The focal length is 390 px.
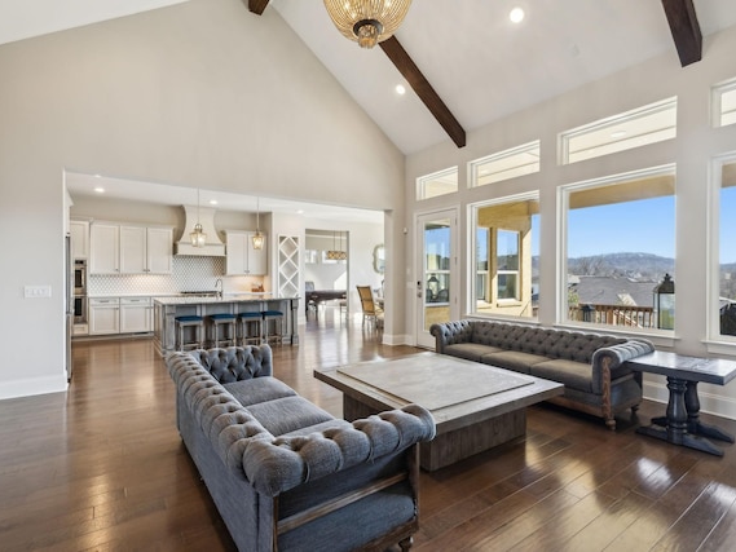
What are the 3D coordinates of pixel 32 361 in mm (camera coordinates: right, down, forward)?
(-3704, 942, 4170)

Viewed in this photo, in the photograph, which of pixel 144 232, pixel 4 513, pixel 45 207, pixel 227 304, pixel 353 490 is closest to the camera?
pixel 353 490

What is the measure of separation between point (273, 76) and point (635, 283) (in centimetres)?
556

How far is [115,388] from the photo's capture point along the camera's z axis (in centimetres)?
438

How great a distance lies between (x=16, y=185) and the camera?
13.2 feet

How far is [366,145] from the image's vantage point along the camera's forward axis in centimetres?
679

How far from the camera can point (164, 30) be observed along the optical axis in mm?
4866

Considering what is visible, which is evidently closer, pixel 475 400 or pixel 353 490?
pixel 353 490

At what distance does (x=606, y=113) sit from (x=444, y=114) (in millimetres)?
2167

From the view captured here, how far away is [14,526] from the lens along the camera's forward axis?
200cm

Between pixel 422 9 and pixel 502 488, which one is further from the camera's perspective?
pixel 422 9

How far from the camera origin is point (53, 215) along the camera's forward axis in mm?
4230

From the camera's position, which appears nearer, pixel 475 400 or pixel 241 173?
pixel 475 400

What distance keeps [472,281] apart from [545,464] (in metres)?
3.75

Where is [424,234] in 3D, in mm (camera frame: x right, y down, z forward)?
(1023, -752, 7053)

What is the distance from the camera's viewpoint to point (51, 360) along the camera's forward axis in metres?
4.25

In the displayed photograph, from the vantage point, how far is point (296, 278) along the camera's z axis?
1046cm

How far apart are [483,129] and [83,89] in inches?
207

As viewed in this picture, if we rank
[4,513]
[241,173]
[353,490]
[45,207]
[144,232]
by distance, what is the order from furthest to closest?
[144,232], [241,173], [45,207], [4,513], [353,490]

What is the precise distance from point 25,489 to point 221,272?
7.71m

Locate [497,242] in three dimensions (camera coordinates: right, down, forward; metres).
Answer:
(2.07, -0.54, 6.29)

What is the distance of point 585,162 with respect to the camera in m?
4.75

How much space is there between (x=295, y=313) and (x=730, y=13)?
672 cm
